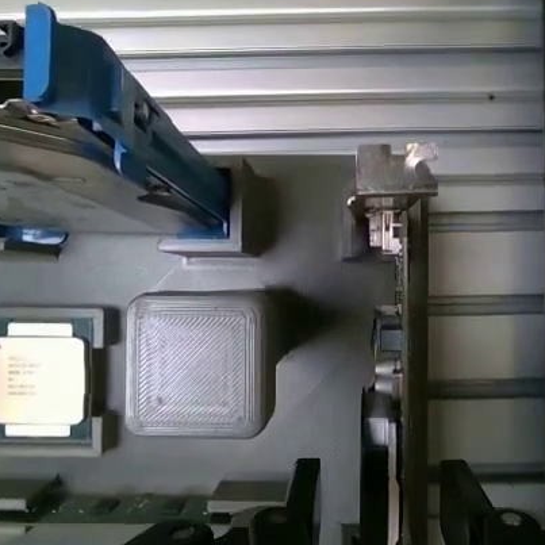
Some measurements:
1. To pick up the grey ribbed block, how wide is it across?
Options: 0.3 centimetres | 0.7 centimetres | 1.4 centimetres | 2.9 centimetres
2.9 centimetres
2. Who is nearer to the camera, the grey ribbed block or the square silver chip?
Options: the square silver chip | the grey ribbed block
the grey ribbed block
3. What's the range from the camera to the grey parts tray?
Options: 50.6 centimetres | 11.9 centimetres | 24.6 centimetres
24.6 centimetres
